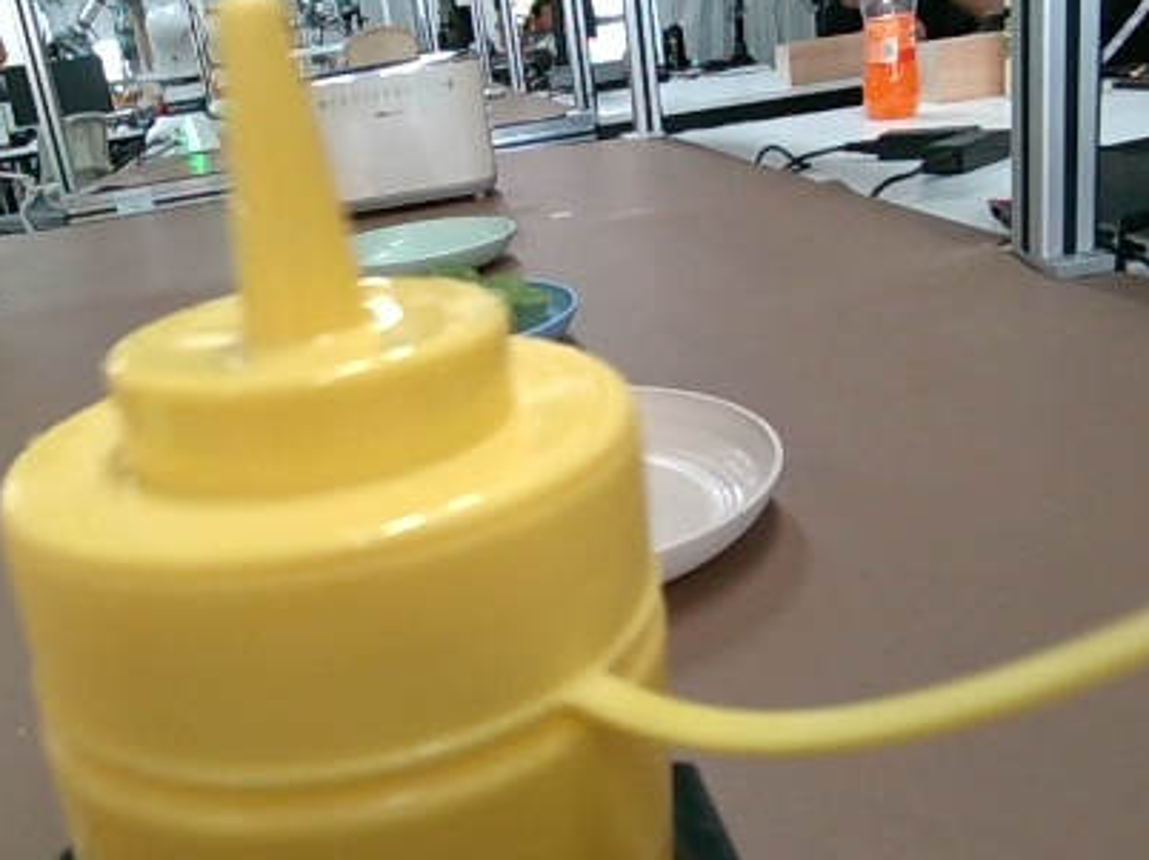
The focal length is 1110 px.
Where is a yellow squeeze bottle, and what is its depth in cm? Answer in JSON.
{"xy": [327, 567], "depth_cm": 7.9}
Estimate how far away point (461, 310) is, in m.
0.10
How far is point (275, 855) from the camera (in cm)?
8.5
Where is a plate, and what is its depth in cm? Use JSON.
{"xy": [713, 452], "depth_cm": 47.7}
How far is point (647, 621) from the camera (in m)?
0.10
